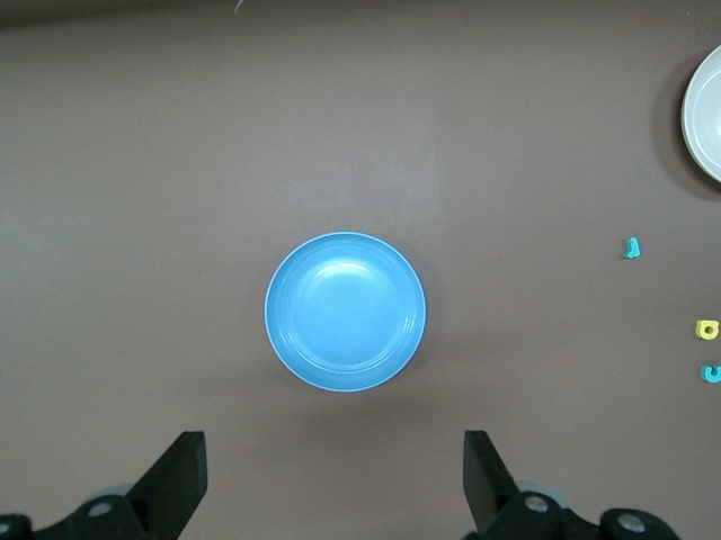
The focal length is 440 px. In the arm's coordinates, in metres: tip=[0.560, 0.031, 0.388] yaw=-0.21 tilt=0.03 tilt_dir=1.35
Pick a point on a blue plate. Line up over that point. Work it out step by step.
Blue plate: at (344, 298)
Spot straight below the gripper: (356, 305)
Offset right in the picture ≈ -0.015 m
Offset up in the picture ≈ 0.009 m
Picture right, in the arm's axes = (cos(yaw), sin(yaw)) = (cos(-0.21), sin(-0.21)) = (0.978, -0.208)
Picture up, in the arm's axes = (-sin(yaw), cos(yaw)) = (0.208, 0.978)
Move = offset right × picture right + offset up × picture up = -0.015 × (0.978, -0.208) + 0.009 × (0.208, 0.978) = (-0.013, 0.012) m
Target = tip + move = (0.560, 0.031) + (-0.013, 0.012) = (0.547, 0.043) m
Distance to move = √((-0.013)² + 0.012²) = 0.018 m
Lined up to begin with (within 0.02 m)? 0.018 < 0.02, so yes
